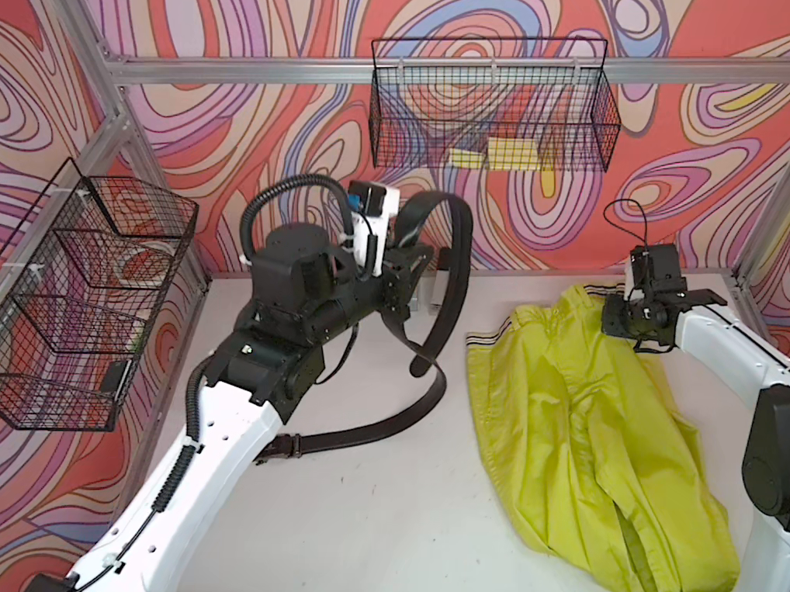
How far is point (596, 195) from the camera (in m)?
1.137
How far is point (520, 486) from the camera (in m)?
0.884
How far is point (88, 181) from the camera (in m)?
0.828
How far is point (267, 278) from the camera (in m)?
0.496
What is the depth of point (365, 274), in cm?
59.7
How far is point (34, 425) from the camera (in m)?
0.774
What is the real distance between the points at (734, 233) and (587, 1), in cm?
59.5
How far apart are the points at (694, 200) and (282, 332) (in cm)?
93.4
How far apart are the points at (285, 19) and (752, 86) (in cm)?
77.5
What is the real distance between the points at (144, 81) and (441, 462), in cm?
80.2
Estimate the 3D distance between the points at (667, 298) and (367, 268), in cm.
38.2
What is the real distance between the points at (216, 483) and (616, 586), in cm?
59.1
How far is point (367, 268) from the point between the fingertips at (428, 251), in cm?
10.3
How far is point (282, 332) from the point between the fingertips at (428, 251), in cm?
22.0
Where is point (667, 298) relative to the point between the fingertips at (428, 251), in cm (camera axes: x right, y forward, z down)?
30.1, 3.9, 5.4
